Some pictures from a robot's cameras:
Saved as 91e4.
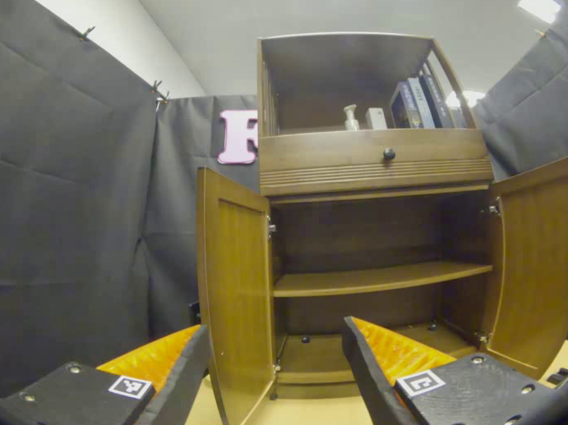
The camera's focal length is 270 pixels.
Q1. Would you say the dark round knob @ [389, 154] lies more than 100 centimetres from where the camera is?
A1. No.

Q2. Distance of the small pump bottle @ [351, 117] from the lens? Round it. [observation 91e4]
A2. 86 centimetres.

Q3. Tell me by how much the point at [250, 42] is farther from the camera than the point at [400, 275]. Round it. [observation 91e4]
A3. 153 centimetres.

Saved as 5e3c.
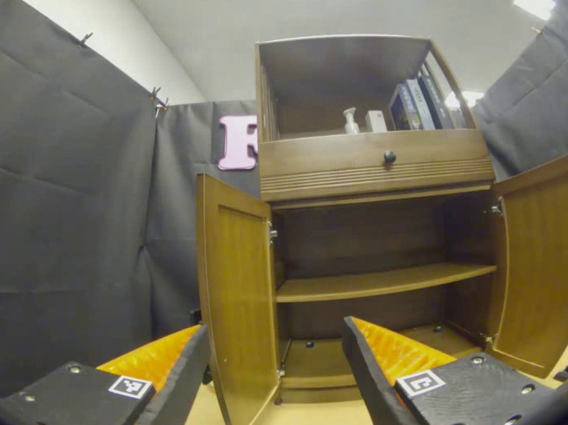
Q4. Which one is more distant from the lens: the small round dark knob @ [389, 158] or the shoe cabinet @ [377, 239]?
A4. The shoe cabinet.

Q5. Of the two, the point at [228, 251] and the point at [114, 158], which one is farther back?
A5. The point at [114, 158].

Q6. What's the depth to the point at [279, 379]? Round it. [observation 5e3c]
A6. 58 centimetres.

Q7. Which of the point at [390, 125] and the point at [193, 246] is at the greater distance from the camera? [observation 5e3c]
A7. The point at [193, 246].

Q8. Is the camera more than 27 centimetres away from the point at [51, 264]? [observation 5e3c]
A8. Yes.

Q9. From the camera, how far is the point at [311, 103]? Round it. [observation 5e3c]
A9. 102 centimetres.

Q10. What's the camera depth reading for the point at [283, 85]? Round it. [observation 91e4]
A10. 97 centimetres.

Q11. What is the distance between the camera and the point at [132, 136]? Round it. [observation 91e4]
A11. 108 centimetres.

